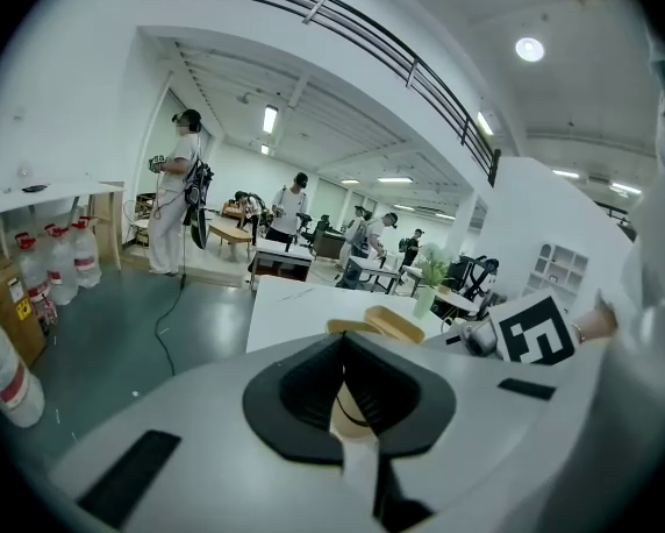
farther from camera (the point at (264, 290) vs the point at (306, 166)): point at (306, 166)
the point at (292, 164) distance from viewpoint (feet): 16
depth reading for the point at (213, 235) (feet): 12
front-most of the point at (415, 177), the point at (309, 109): point at (309, 109)
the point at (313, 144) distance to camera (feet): 12
